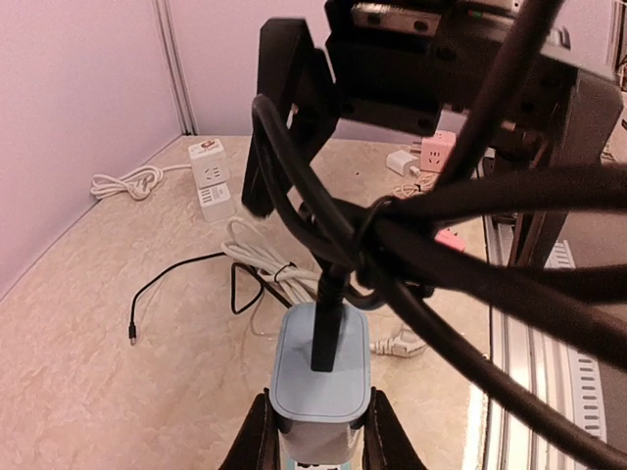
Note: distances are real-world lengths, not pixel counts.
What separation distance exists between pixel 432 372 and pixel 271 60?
0.970 feet

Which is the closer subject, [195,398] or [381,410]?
[381,410]

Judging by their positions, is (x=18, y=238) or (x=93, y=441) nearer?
(x=93, y=441)

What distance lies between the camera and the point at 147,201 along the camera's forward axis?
59.4 cm

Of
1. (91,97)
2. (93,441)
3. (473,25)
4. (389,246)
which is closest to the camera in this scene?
(389,246)

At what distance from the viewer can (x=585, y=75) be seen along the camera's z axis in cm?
7.7

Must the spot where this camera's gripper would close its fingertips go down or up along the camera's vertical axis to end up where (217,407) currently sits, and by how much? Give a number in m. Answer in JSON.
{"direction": "down", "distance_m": 0.111}

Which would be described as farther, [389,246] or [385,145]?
[385,145]

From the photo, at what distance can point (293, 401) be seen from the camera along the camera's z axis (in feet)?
0.265

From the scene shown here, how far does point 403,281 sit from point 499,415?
287 mm

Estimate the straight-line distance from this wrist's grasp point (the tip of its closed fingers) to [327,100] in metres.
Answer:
0.127

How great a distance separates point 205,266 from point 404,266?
417 mm

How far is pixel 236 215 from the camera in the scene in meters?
0.526

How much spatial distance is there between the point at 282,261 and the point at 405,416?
0.240 metres

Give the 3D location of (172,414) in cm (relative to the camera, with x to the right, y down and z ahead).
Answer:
(-13.6, 17.2, 28.3)

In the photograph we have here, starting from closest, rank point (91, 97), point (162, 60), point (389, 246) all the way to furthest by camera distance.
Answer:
1. point (389, 246)
2. point (91, 97)
3. point (162, 60)

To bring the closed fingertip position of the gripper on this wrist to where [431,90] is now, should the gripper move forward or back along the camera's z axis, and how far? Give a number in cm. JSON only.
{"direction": "forward", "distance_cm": 3.3}

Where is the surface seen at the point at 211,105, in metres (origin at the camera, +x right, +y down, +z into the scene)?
(-0.276, -0.347, 0.852)

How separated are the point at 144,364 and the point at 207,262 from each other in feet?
0.538

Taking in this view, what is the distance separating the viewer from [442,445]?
24.3cm

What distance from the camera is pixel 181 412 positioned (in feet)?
0.935

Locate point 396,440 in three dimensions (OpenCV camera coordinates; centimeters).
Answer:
(1.8, 4.5, 6.5)

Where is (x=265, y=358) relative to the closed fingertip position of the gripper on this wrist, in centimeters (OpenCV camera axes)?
(-5.1, 7.3, 23.6)

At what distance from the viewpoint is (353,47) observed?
5.00 inches

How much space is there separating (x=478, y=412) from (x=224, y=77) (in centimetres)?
85.1

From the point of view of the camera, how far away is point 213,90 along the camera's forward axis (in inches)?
32.30

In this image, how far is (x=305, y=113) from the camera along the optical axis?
150 mm
